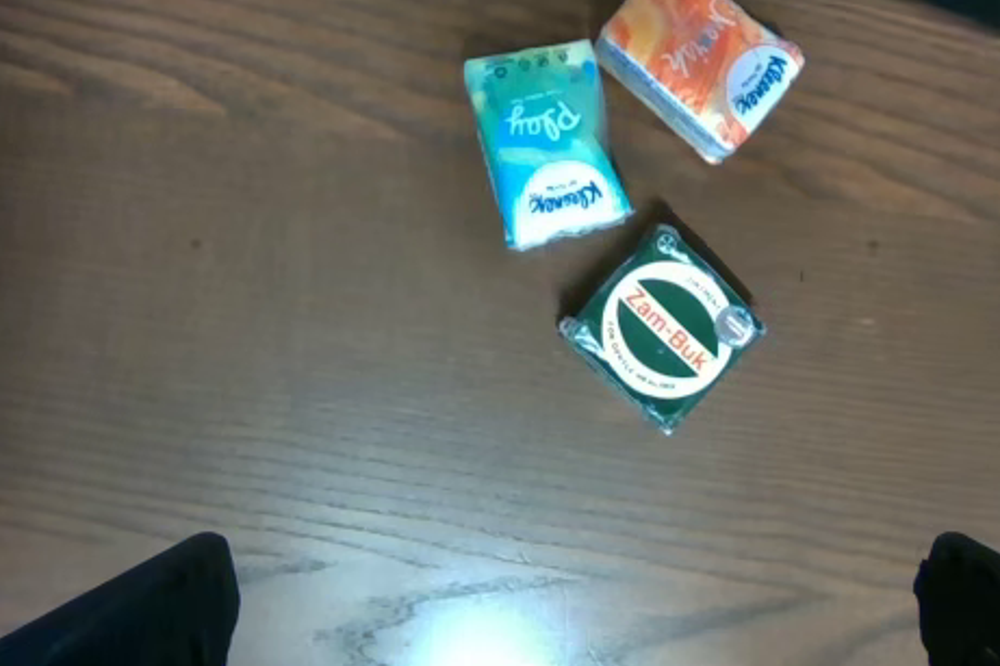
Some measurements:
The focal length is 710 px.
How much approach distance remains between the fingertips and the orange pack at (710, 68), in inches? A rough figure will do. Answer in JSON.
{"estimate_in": 9}
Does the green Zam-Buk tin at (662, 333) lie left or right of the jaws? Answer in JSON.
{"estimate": "right"}
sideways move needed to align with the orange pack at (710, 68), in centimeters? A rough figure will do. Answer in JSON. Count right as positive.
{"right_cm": 5}
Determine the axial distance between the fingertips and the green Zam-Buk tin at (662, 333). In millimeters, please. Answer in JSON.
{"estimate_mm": 189}
